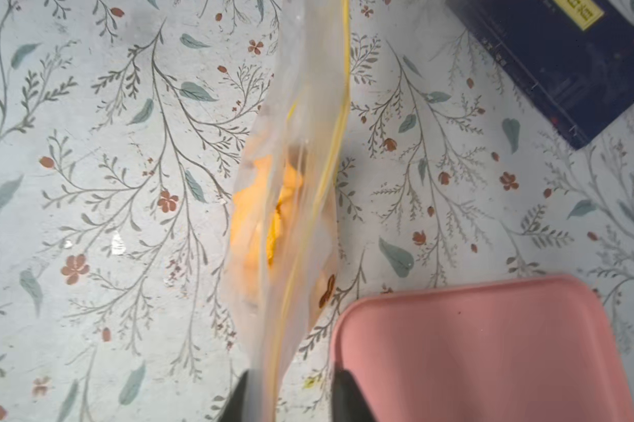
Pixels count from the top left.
From the hand's current position, the pink tray at [488, 371] is to the right.
